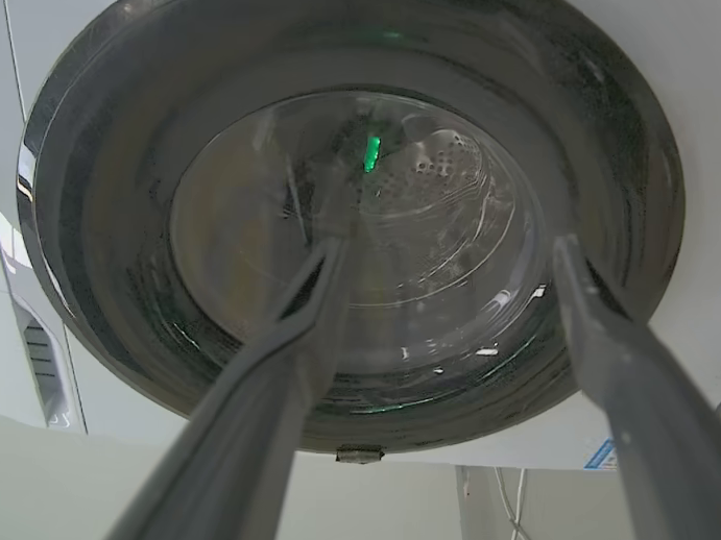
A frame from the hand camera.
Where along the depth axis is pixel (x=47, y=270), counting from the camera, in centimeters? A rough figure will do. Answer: 41 cm.
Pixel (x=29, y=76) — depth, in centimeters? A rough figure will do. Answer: 38 cm.
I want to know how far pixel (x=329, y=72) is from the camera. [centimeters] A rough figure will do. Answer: 30 cm.
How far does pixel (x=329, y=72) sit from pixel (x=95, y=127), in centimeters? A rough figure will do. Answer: 15 cm.
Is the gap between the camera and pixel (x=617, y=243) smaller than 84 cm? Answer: Yes.
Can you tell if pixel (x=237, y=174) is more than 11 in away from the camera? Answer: Yes.
